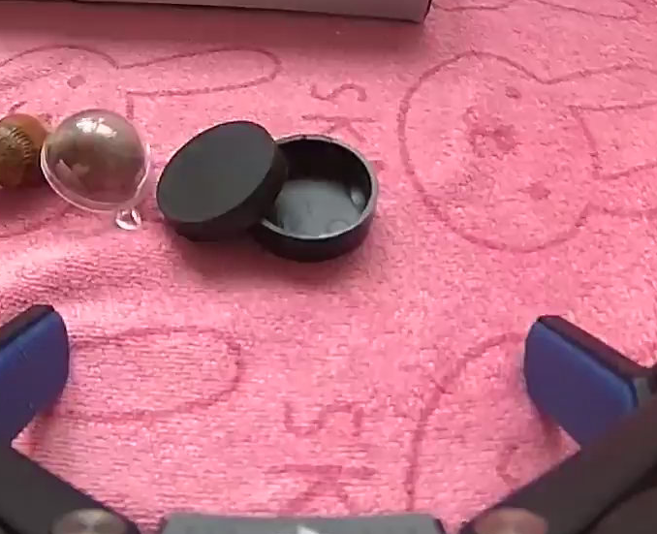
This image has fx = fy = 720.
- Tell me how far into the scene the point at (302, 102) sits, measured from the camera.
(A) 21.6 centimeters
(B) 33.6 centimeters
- A
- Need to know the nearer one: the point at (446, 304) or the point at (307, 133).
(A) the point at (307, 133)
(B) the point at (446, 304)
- B
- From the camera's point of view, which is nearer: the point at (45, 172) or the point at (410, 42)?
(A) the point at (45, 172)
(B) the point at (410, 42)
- A
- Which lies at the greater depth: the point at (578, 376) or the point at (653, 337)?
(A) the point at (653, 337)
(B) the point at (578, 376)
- A
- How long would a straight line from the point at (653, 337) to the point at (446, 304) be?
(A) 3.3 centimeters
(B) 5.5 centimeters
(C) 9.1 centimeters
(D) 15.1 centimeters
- B
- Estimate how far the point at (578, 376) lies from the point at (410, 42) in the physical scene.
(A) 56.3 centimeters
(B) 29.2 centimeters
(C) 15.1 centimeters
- C
